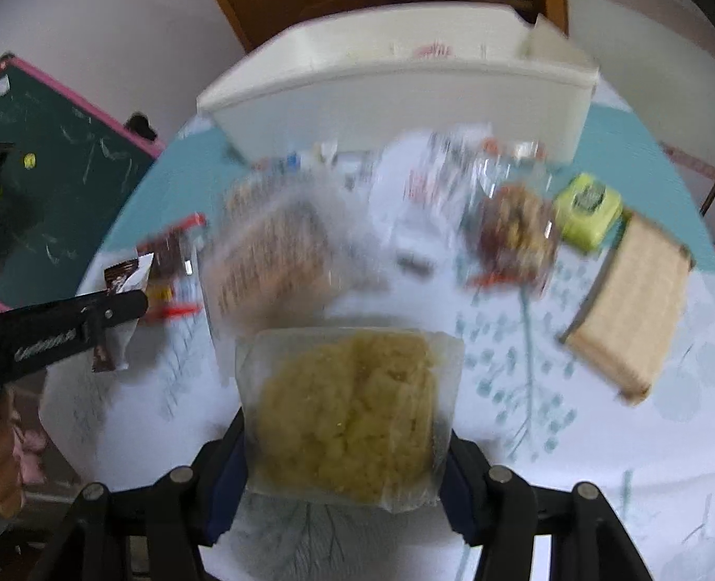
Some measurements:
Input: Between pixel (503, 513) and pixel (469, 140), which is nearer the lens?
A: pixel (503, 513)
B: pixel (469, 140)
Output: A
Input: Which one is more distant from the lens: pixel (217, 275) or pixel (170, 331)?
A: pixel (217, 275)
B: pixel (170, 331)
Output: B
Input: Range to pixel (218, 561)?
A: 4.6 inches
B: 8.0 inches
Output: A
